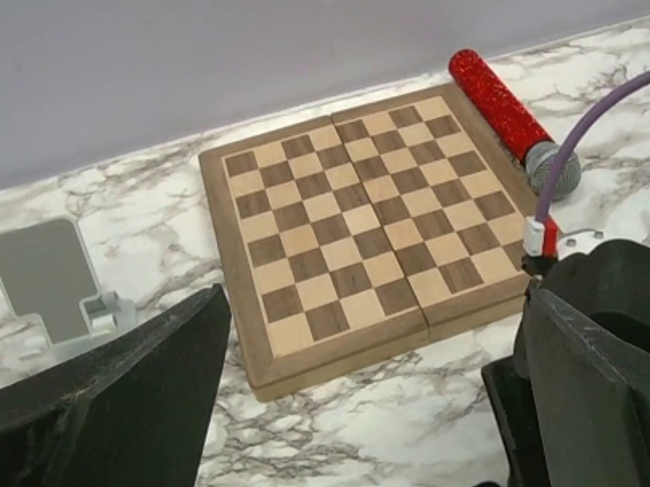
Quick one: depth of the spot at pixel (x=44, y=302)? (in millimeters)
From the lens, the spot at pixel (x=44, y=302) is about 496mm away.
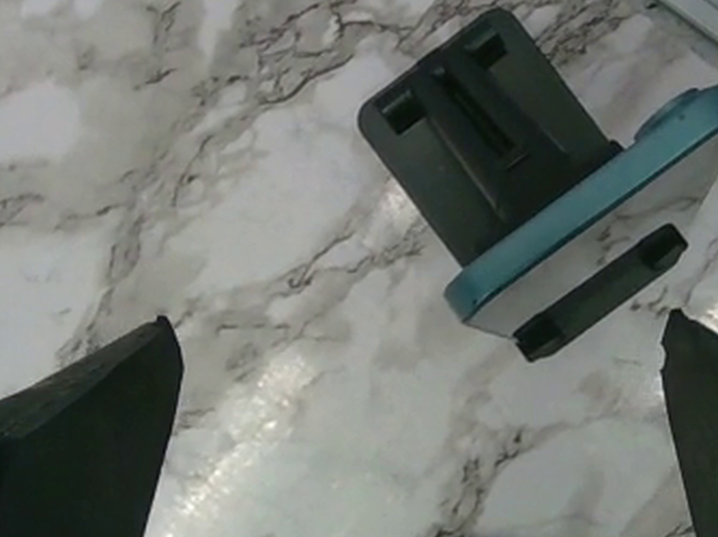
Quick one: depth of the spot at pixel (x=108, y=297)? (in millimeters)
From the lens, the spot at pixel (x=108, y=297) is about 334mm away.
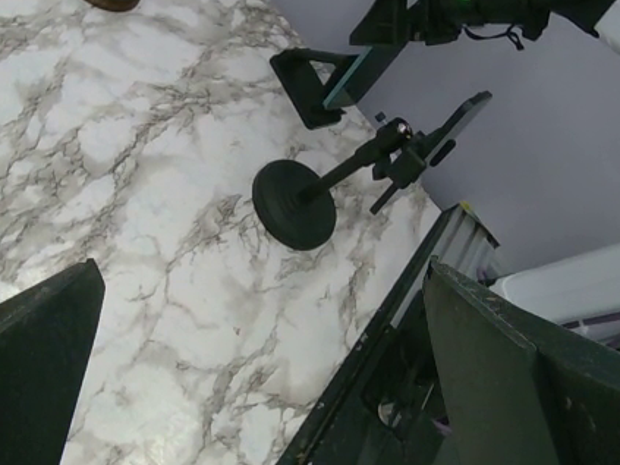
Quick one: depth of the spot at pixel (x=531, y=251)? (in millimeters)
From the lens, the spot at pixel (x=531, y=251) is about 891mm away.
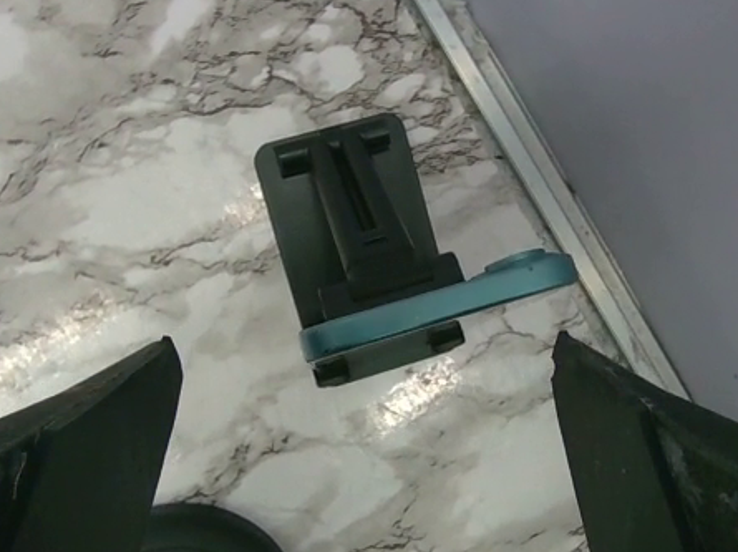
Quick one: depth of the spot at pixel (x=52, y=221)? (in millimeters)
From the lens, the spot at pixel (x=52, y=221) is about 290mm away.
